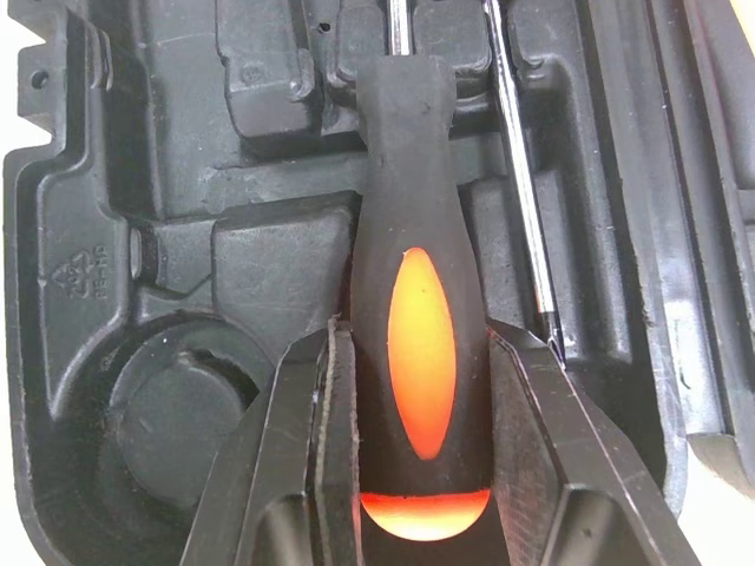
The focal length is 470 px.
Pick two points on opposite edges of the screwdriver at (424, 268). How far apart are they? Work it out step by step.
Real size ~ 2.5 cm
Edge pixels: (352, 273), (475, 266)
Size in pixels = sqrt((475 - 352)**2 + (273 - 266)**2) = 123 px
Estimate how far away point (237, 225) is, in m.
0.111
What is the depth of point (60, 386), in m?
0.104
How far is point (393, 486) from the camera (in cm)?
7.9
